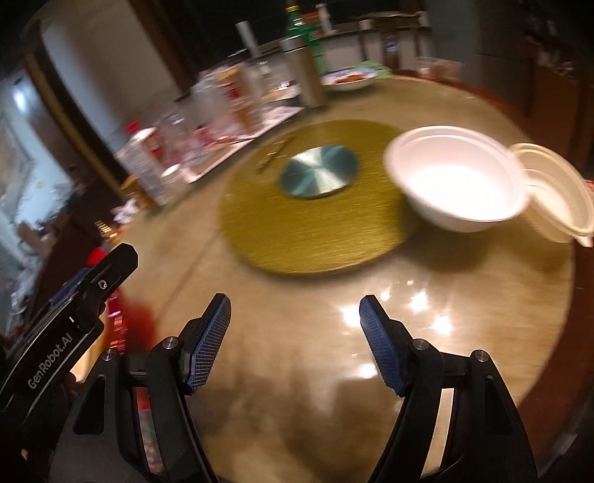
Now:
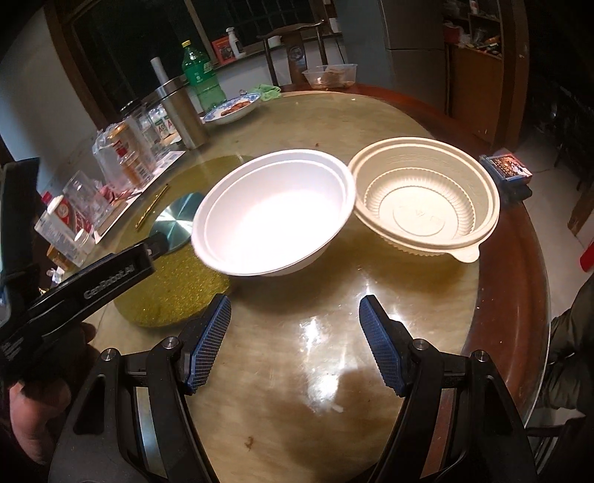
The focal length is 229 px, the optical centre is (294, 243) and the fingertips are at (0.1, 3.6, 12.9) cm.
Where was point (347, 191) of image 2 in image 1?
[516, 178]
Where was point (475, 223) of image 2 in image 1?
[581, 223]
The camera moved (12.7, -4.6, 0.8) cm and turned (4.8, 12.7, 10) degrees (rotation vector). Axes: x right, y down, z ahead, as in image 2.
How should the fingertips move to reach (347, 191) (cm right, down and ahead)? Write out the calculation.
Match in image 1: (516, 178)
Lens distortion: too large to triangulate
Estimated depth ~ 17.3 cm
Right of the camera ~ 4.2 cm
Down from the camera ~ -4.0 cm
From the fingertips = (right, down, depth) - fingertips = (4.2, -4.0, 17.3) - (0.1, 3.6, 12.9) = (4.1, -7.6, 4.4) cm
Between the fingers? no
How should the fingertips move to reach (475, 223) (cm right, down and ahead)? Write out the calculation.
Match in image 1: (581, 223)
Lens distortion: too large to triangulate
Estimated depth ~ 15.9 cm
Right of the camera ~ 16.3 cm
Down from the camera ~ -1.7 cm
From the fingertips = (right, down, depth) - fingertips = (16.3, -1.7, 15.9) - (0.1, 3.6, 12.9) = (16.2, -5.3, 3.0) cm
Between the fingers? no
